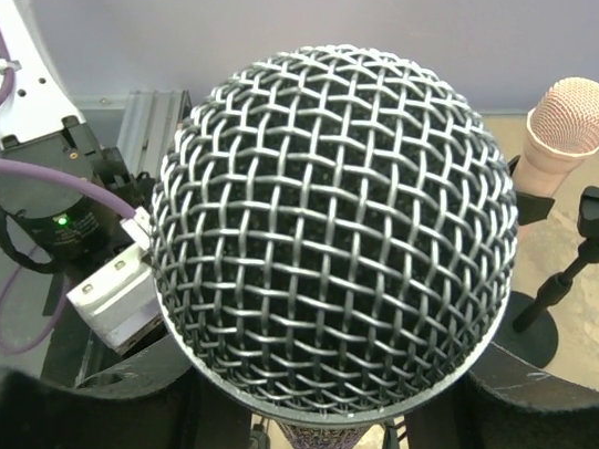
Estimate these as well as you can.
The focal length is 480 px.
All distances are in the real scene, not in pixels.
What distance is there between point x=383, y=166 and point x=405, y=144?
5 mm
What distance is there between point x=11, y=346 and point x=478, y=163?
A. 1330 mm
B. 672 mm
B
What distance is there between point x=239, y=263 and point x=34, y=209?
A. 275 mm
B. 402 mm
A
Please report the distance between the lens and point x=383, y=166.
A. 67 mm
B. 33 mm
A
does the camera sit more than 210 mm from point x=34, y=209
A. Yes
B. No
A
